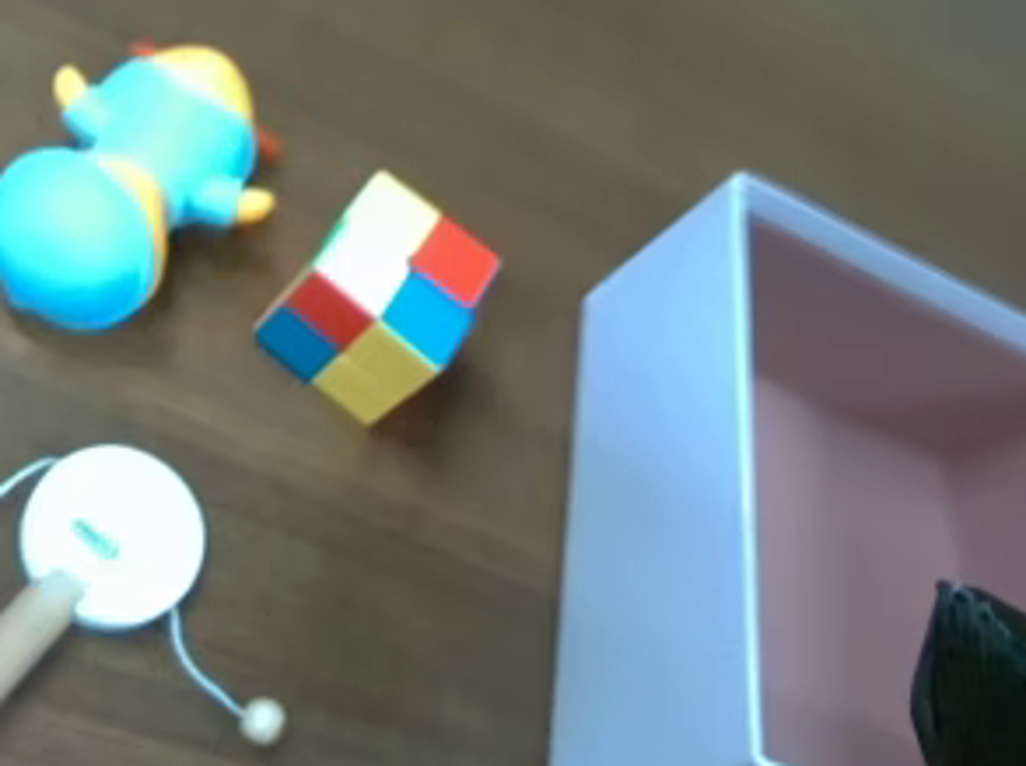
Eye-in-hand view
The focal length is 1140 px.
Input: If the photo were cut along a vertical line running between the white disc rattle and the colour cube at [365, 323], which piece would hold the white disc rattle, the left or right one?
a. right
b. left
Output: b.
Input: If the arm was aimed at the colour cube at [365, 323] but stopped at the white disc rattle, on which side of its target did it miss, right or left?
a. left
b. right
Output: a.
